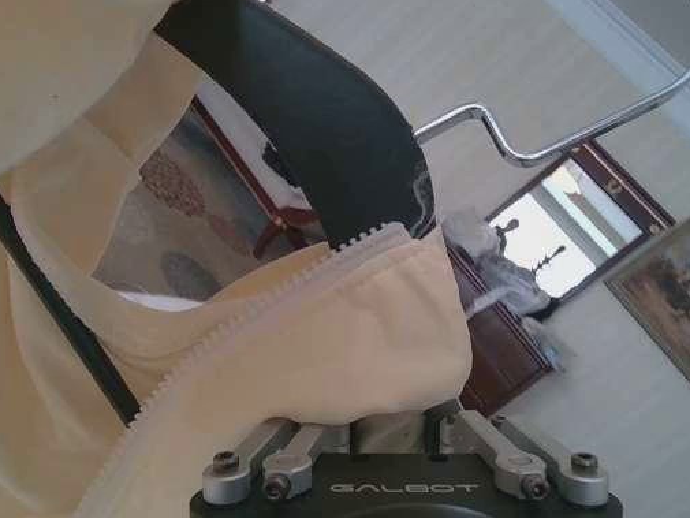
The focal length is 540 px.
point (586, 99) distance from viewpoint (meters)	3.29
point (157, 339) distance from viewpoint (meters)	0.18
point (185, 226) distance from viewpoint (meters)	2.66
point (302, 212) distance from viewpoint (meters)	3.05
point (481, 372) distance from viewpoint (meters)	2.82
point (179, 257) distance from viewpoint (meters)	2.37
range point (481, 372) to point (185, 226) (meters)	1.70
